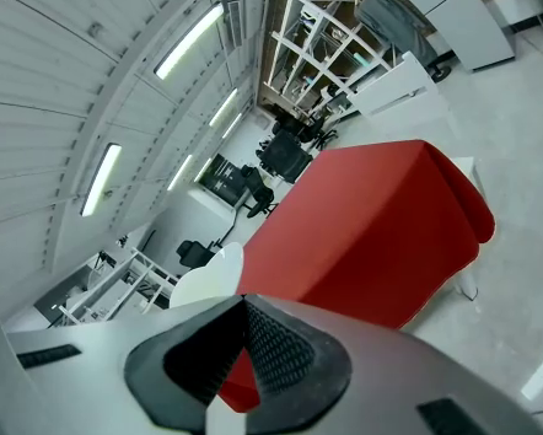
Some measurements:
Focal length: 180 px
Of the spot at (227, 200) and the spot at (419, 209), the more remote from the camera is the spot at (227, 200).
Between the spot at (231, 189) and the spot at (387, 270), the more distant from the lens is the spot at (231, 189).
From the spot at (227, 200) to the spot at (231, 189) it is 40.3 centimetres.
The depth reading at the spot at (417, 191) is 38.5 centimetres.
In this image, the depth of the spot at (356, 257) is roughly 37.4 centimetres.
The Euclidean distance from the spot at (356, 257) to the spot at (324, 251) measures 7.1 centimetres.
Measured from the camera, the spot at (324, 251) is 41.6 centimetres away.
